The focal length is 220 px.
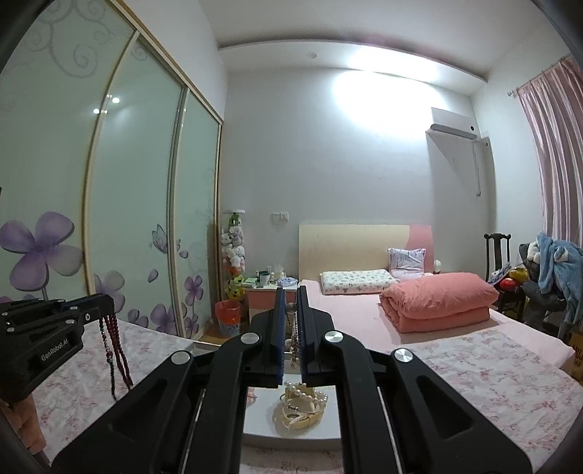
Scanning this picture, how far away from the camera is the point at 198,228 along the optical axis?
197.1cm

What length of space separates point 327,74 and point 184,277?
2792mm

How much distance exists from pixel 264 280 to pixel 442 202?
2.195 metres

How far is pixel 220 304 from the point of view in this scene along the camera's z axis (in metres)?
2.037

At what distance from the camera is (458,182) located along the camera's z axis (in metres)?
2.185

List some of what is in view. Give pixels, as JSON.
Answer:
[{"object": "pale chain", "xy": [294, 346]}, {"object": "dark red bead strand", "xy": [117, 356]}]

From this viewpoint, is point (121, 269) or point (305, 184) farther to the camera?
point (305, 184)

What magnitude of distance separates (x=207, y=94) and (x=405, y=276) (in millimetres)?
2665

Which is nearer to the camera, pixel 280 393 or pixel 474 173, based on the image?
pixel 280 393

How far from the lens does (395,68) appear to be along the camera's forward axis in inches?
81.20

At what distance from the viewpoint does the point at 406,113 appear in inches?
87.43

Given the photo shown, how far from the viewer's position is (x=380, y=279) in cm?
184.9

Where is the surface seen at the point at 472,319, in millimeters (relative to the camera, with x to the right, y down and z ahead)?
(1087, 493, 953)

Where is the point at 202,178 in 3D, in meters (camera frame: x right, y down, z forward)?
(-0.861, -0.562, 2.000)

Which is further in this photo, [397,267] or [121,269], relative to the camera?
[397,267]

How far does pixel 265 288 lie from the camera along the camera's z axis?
6.616ft

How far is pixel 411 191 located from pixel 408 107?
1.133m

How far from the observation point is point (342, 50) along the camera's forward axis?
1.914m
